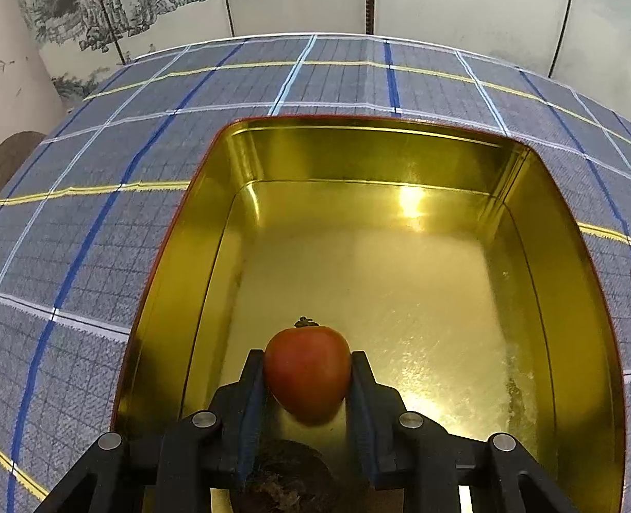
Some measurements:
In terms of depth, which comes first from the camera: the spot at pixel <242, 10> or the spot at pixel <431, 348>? The spot at pixel <431, 348> is closer.
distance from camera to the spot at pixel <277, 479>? 3.2 in or so.
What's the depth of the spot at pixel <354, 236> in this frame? It's 6.6 in away.
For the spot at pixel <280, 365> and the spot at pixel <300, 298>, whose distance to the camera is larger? The spot at pixel <300, 298> is more distant.
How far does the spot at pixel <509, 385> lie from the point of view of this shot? About 4.7 in.
